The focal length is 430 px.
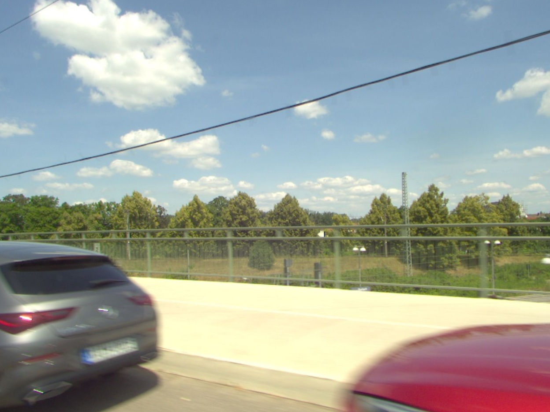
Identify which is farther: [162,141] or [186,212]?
[186,212]

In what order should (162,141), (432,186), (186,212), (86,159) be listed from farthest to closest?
(186,212) → (432,186) → (86,159) → (162,141)

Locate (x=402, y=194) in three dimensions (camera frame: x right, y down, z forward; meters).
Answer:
(18.27, -1.51, 63.58)

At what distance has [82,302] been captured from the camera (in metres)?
3.35

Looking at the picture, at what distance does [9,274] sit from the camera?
3236 millimetres

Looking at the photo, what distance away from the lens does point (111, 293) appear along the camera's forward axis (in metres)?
3.64

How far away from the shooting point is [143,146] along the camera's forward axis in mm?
12077

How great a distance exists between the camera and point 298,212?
3086 inches

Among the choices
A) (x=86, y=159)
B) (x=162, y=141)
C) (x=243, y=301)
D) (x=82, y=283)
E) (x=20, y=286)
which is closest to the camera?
(x=20, y=286)

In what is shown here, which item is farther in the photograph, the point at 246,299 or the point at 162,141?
the point at 162,141

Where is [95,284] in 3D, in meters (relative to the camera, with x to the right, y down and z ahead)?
(-1.54, 0.65, 3.60)

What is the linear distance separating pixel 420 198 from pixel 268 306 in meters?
68.1

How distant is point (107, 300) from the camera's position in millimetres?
3555

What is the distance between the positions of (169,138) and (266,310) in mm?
6410

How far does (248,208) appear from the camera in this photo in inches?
3029

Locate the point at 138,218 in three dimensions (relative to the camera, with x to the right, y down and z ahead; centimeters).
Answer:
(-2409, 214, 7543)

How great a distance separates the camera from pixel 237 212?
78.3 m

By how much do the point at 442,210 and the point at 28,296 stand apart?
70.7m

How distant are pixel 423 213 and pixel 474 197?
1213 centimetres

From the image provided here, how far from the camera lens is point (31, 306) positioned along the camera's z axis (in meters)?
3.10

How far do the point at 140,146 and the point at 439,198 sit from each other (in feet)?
215

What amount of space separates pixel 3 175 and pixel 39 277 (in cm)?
1441

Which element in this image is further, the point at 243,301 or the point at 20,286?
the point at 243,301
